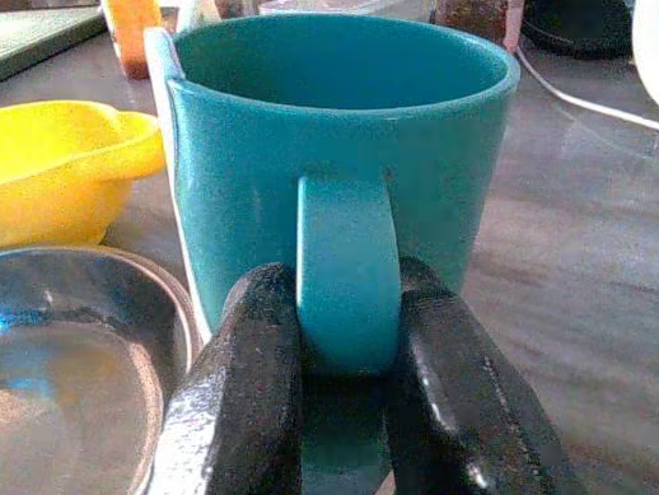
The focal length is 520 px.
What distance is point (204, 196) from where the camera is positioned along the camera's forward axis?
0.101 metres

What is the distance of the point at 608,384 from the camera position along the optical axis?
0.163 m

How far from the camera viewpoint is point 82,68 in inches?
22.99

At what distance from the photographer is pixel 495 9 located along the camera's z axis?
44.3 cm

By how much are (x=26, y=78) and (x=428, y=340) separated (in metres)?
0.643

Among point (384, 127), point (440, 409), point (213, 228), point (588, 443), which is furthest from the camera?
point (588, 443)

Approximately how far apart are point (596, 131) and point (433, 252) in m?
0.263

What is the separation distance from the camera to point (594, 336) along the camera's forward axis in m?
0.181

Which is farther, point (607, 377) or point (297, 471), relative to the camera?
point (607, 377)

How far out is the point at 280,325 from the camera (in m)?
0.069

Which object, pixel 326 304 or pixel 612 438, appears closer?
pixel 326 304

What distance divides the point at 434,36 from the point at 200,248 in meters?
0.088

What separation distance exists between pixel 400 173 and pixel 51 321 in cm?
16.5

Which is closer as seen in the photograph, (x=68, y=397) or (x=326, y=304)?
(x=326, y=304)

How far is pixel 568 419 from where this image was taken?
154 millimetres

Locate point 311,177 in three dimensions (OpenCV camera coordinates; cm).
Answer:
(-0.3, -1.2, 8.7)

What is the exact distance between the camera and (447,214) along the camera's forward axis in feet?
0.344

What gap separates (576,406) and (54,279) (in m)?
0.194

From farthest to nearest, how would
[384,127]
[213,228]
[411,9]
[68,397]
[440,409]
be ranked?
[411,9]
[68,397]
[213,228]
[384,127]
[440,409]

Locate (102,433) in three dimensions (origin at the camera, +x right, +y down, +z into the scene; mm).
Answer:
(-70, 58, 156)

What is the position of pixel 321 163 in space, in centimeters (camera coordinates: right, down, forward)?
(-0.2, -1.4, 8.6)

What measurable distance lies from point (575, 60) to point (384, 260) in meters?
0.426

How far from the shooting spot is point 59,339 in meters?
0.188
